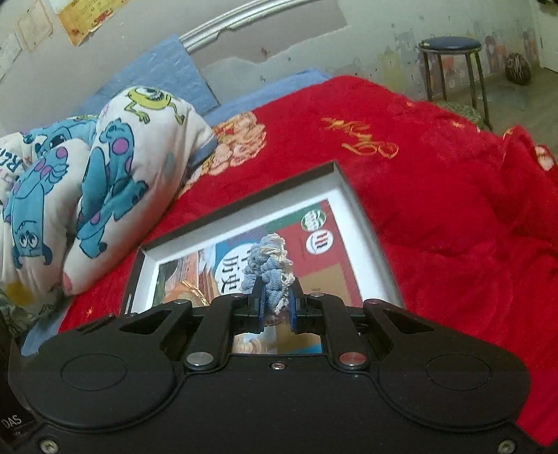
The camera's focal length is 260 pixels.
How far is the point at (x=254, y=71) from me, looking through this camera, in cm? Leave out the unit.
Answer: 103.1
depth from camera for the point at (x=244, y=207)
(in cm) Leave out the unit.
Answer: 34.2
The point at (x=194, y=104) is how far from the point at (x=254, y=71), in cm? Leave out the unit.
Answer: 30.9
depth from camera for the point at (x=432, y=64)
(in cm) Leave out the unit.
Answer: 101.1
